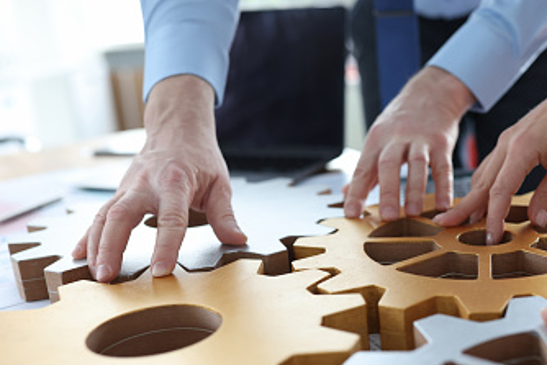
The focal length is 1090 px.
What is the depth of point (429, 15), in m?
1.302
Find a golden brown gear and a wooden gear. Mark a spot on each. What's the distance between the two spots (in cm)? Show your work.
Golden brown gear: pixel (464, 262), depth ~ 91.4 cm
Wooden gear: pixel (198, 246), depth ~ 96.6 cm
Offset in the image plane ~ 23.3 cm
Depth offset = 96.6 - 91.4 = 5.2 cm
Distance = sqrt(offset in the image plane**2 + depth offset**2) = sqrt(23.3**2 + 5.2**2) = 23.9 cm
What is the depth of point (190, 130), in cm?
102.8
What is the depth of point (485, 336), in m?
0.741
